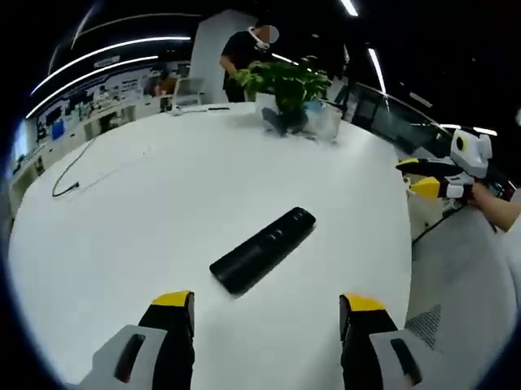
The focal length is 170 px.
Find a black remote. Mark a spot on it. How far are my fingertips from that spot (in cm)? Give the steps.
Where the fingertips would meet: at (266, 275), depth: about 12.4 cm
Black remote: at (241, 267), depth: about 16.2 cm
Forward = object depth - fingertip depth = 16.2 - 12.4 = 3.8 cm
Right of the fingertips: about -2.6 cm
Down from the fingertips: about 0.7 cm
Distance = sqrt(forward^2 + right^2 + down^2) = sqrt(3.8^2 + (-2.6)^2 + 0.7^2) = 4.7 cm
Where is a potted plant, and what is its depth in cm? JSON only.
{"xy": [291, 84], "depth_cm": 49.2}
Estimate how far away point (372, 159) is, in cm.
56.2
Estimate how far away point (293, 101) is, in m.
0.535
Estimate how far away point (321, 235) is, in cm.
23.1
